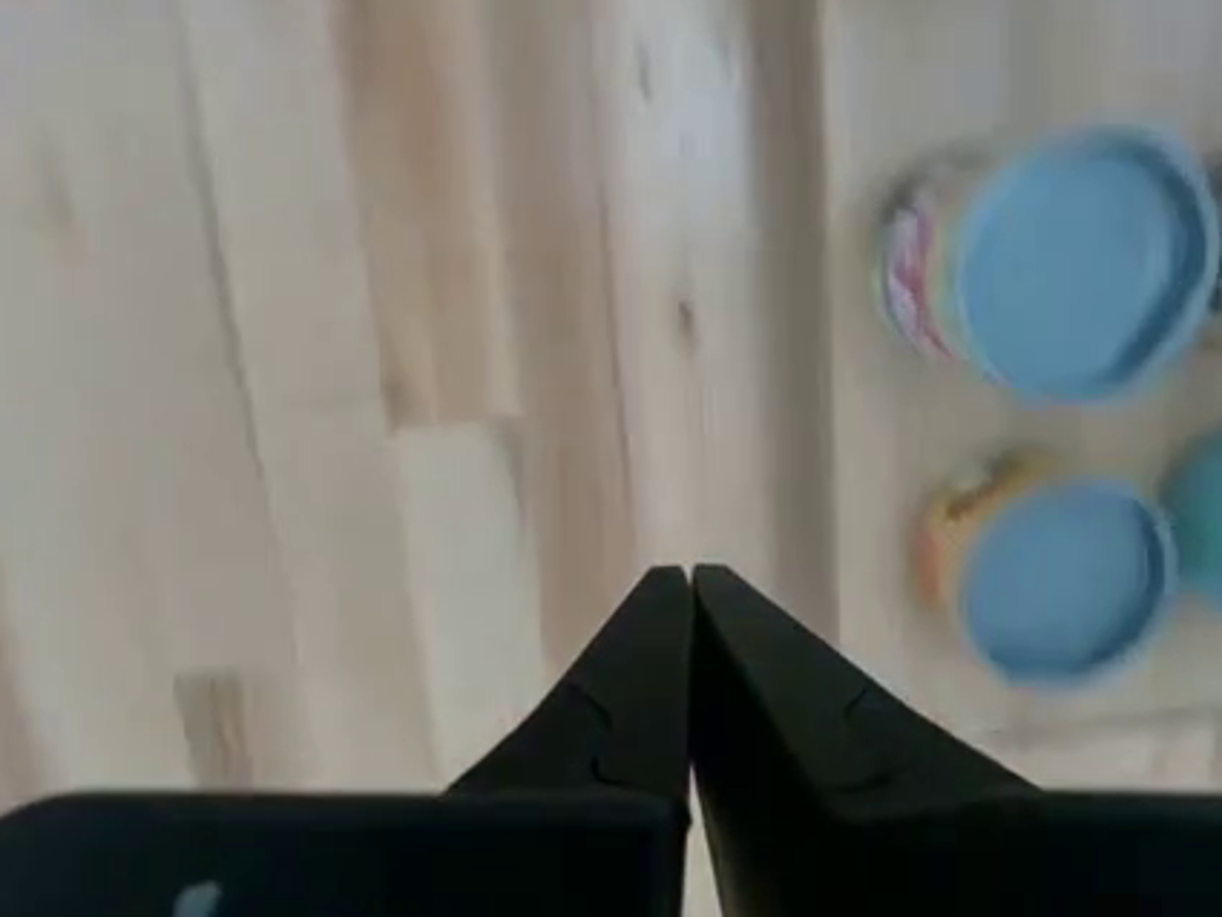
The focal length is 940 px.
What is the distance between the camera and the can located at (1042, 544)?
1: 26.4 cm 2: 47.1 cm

1

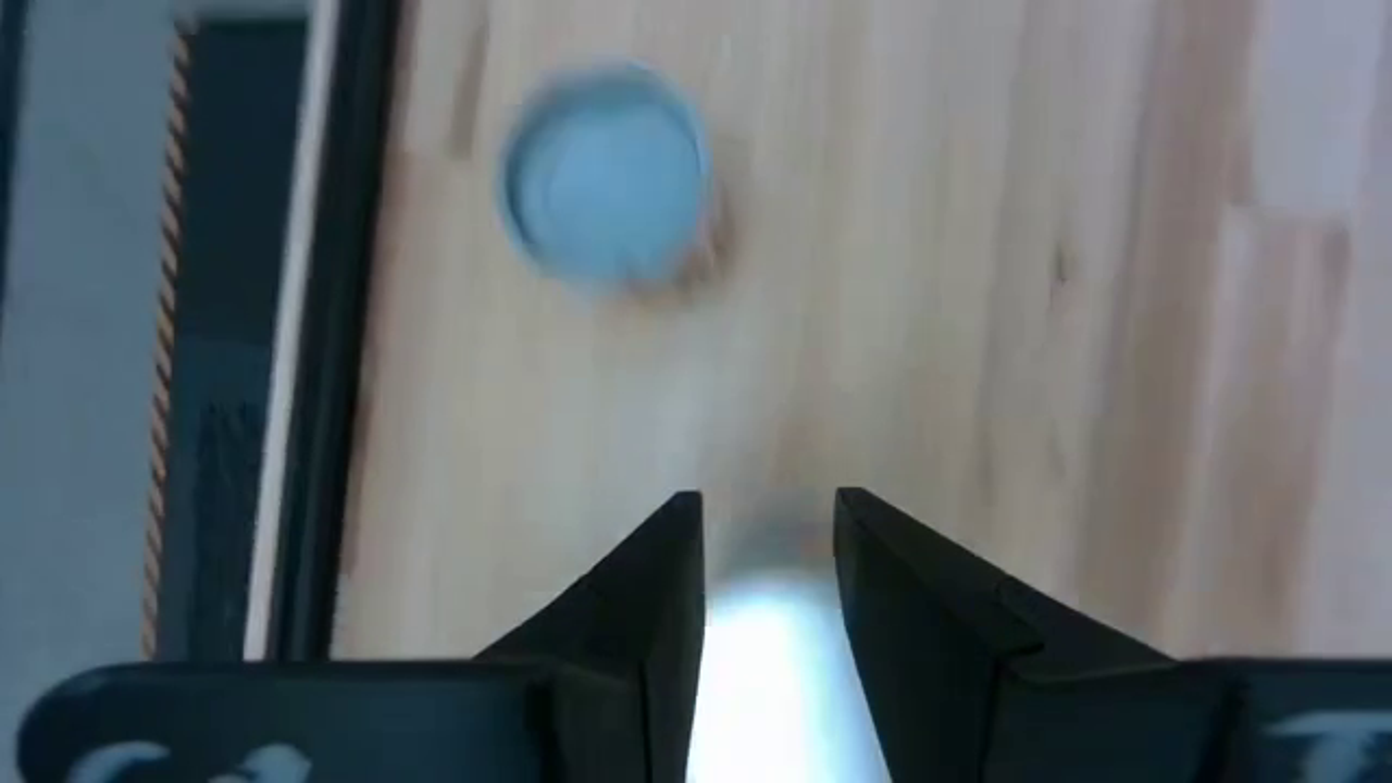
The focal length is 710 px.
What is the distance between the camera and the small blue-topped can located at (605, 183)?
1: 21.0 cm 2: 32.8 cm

1

